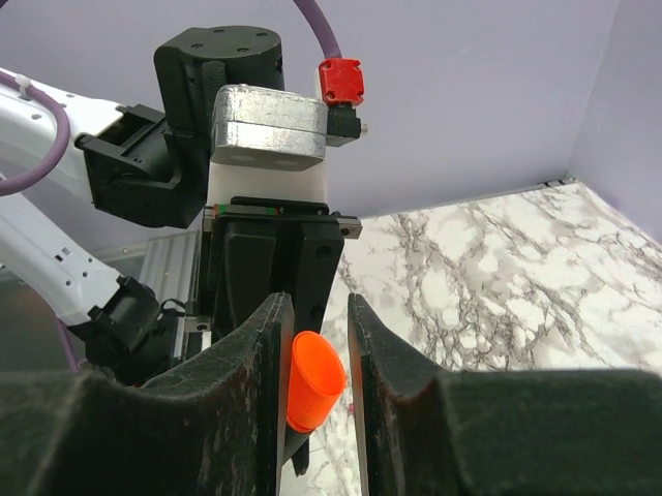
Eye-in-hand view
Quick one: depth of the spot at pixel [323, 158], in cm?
15.6 cm.
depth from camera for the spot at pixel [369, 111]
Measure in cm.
67.2 cm.
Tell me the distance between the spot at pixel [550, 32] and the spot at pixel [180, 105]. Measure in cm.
65.0 cm.
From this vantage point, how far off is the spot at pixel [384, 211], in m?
0.807 m.
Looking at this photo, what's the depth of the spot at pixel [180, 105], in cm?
23.7 cm.
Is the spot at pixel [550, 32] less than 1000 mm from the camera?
Yes.
